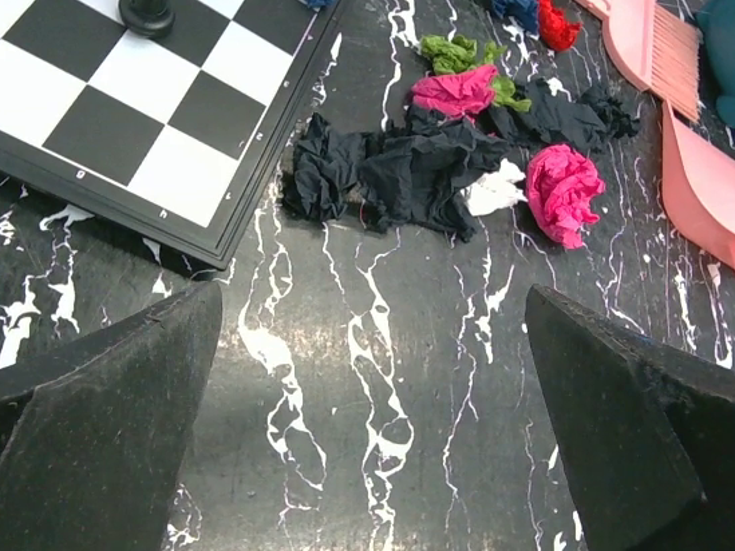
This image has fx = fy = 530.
### Distance the end effector must still advance to come level with the pink plastic dustpan near (727,209)? Tell me briefly.
About 229 millimetres along the axis.

### How far must you still advance to be level with the black-and-white chessboard near (162,135)? Tell me briefly.
100 millimetres in the pointing direction.

### In the left-right direction, how far is the black-and-white chessboard near (162,135) from the fingers? Tell me briefly.
For the black-and-white chessboard near (162,135): 95 millimetres left.

### The pink plastic dustpan near (727,209) is on the left or the right of the end effector? Tell me briefly.
From what I can see, right.

